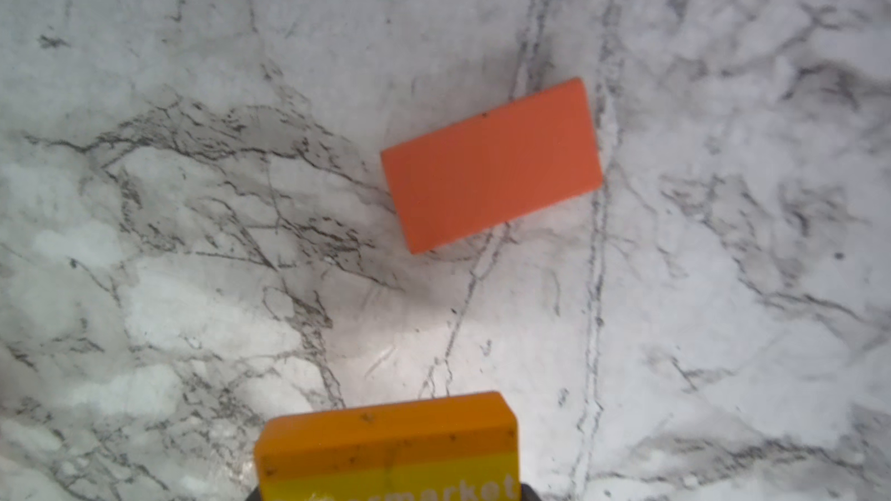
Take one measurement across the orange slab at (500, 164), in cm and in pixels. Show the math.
Real size ≈ 6.0 cm
Opposite edges: (394, 204), (594, 130)
Size in the image = √((594 - 394)² + (204 - 130)²) = 213 px
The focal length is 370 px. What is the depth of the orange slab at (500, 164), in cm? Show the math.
Distance from the camera = focal length · real size / size in the image = 370 · 6.0 / 213 = 10.4 cm
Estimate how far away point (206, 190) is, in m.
0.121
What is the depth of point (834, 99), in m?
0.121
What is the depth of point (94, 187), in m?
0.119
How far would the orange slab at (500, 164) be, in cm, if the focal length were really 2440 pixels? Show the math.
Distance from the camera = focal length · real size / size in the image = 2440 · 6.0 / 213 = 68.7 cm
